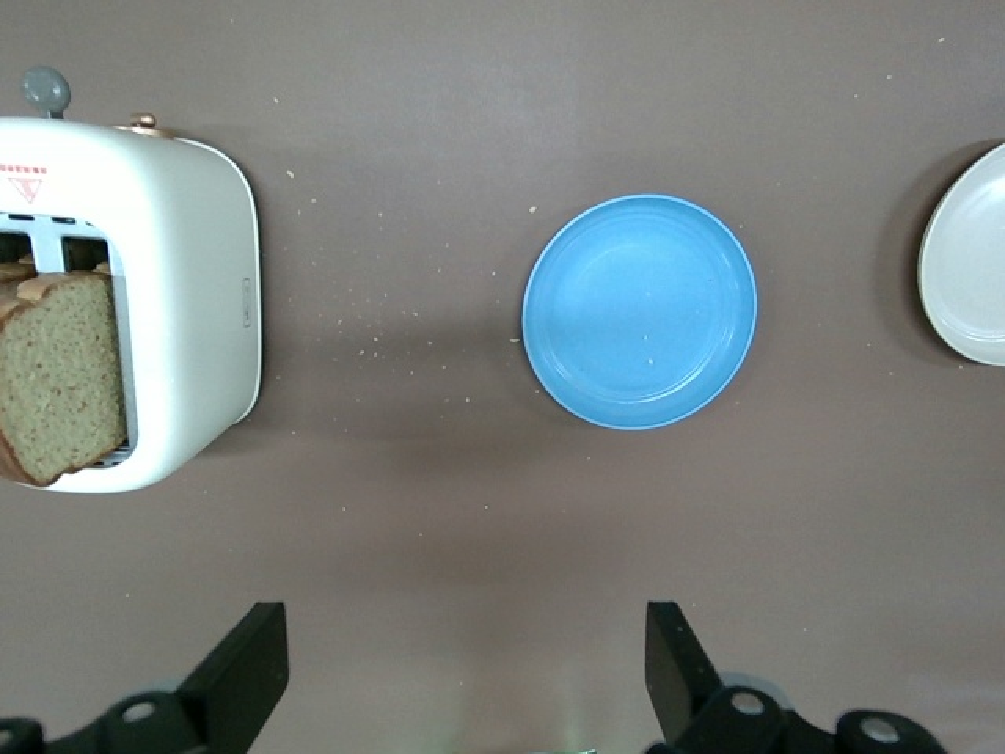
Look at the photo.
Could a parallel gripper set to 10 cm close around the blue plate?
No
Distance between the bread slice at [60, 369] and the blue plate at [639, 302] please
I'd say 41.0 cm.
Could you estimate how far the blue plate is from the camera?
Approximately 52.2 cm.
